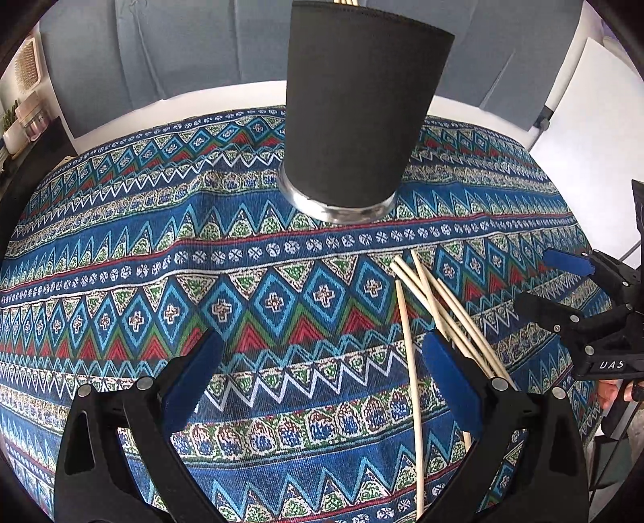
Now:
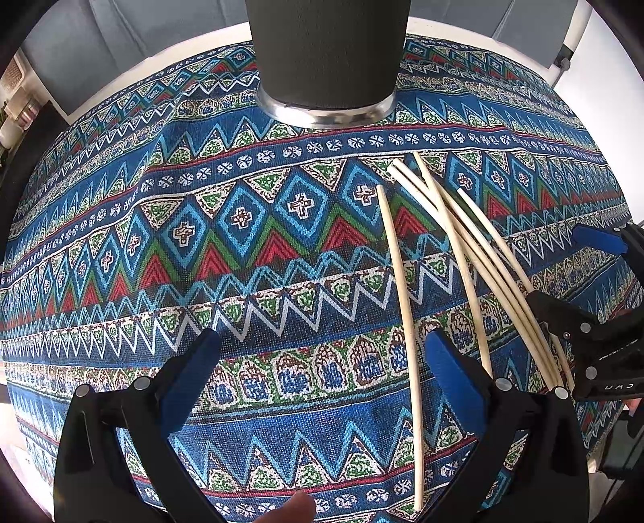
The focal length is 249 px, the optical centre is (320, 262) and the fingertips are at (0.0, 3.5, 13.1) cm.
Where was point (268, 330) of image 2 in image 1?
[301, 394]
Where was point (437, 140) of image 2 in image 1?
[428, 234]
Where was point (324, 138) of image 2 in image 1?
[340, 233]
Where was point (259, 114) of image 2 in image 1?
[281, 200]
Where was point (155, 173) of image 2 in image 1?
[188, 246]
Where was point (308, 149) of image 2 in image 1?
[327, 244]
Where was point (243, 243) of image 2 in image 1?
[277, 324]
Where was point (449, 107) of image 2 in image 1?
[439, 199]
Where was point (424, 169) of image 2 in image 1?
[417, 263]
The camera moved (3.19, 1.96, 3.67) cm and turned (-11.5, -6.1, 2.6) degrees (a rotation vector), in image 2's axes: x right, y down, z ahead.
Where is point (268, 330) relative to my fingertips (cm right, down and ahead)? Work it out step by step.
Same point in image 1: (301, 394)
Lens distortion: noticeable, but triangulation still works here
With the camera's turn undone = (301, 394) rotated by (11.5, 6.1, -2.6) degrees = (333, 335)
Parallax in x = 333 - 268 = 65 px
Pixels from centre = 333 - 320 = 13 px
Depth = (focal length × move right - pixels from centre × move ahead) / parallax = (249 × 3.19 - 13 × 3.67) / 65 = (794.31 - 47.71) / 65 = 746.6 / 65 = 11.5 cm
Right of the camera ≈ -2.5 cm
Down from the camera ≈ 3.3 cm
Offset = (right, down, depth) - fingertips = (-2.5, 3.3, 11.5) - (0.0, 3.5, 13.1) = (-2.5, -0.2, -1.6) cm
Between the fingers? maybe
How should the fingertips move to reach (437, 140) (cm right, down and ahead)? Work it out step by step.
Same point in image 1: (428, 234)
Lens distortion: too large to triangulate
Depth by eye ≈ 15.4 cm
Right of the camera ≈ 8.7 cm
Down from the camera ≈ -9.0 cm
Offset = (right, down, depth) - fingertips = (8.7, -9.0, 15.4) - (0.0, 3.5, 13.1) = (8.7, -12.5, 2.3) cm
Between the fingers? no
